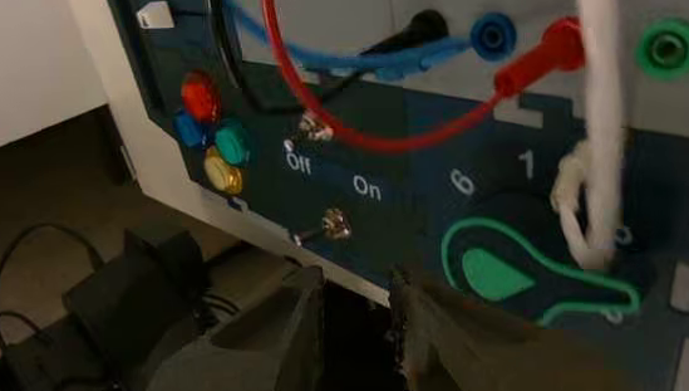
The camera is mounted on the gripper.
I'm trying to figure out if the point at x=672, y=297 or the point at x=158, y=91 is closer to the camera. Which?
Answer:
point at x=672, y=297
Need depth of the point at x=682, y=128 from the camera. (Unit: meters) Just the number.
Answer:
0.131
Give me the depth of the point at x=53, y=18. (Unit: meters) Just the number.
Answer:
0.636
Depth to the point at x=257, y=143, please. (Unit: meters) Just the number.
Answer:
0.293
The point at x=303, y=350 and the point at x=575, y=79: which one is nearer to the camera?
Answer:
point at x=303, y=350
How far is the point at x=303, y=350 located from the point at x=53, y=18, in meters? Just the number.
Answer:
0.692
